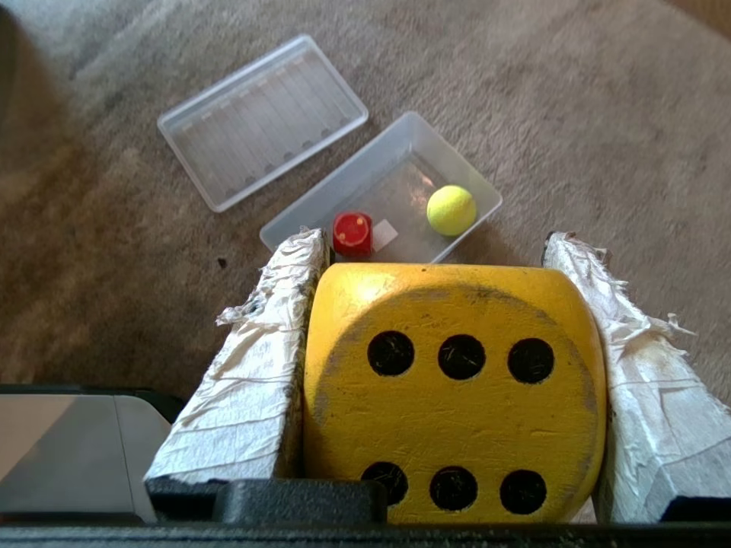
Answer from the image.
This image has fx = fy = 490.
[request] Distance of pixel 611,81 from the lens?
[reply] The estimated depth of pixel 611,81 from the camera is 740 mm.
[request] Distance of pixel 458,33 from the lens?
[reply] The estimated depth of pixel 458,33 from the camera is 779 mm.
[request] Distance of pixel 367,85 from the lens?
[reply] The estimated depth of pixel 367,85 from the camera is 765 mm.
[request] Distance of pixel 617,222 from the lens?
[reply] The estimated depth of pixel 617,222 from the camera is 682 mm.
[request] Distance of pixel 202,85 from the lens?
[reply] The estimated depth of pixel 202,85 from the camera is 785 mm.
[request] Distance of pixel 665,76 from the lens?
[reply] The estimated depth of pixel 665,76 from the camera is 737 mm.
